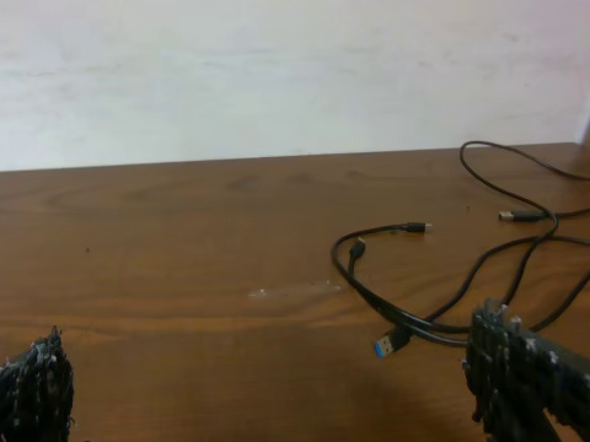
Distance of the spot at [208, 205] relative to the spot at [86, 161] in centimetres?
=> Around 23.5 cm.
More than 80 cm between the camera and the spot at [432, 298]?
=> no
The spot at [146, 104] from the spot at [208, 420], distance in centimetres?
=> Around 44.2 cm, point to point.
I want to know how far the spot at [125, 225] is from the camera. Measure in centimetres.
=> It's 44.4 cm away.
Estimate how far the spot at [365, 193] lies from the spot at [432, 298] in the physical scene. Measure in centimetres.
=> Close to 19.7 cm.
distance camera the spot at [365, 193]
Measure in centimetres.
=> 52.4 cm, roughly.
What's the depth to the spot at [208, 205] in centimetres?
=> About 48.7 cm from the camera.
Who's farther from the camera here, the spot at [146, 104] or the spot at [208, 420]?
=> That would be the spot at [146, 104].
